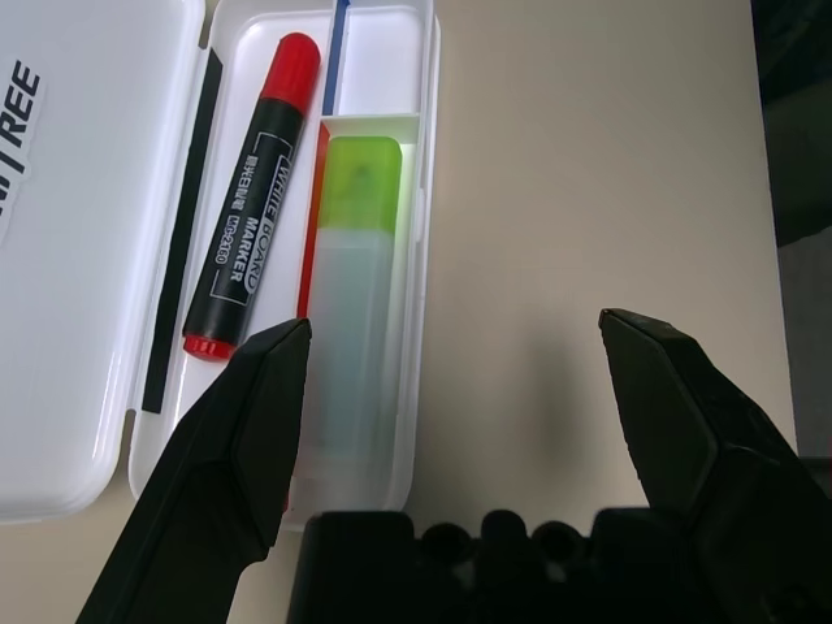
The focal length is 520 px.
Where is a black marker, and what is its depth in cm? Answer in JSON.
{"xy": [232, 269], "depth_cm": 16.7}
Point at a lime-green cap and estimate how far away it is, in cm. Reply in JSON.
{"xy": [362, 174], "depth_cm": 17.3}
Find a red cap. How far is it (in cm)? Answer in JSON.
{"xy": [295, 64], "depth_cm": 18.9}
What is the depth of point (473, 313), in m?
0.171
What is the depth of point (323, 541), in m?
0.064
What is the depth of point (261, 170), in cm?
17.6
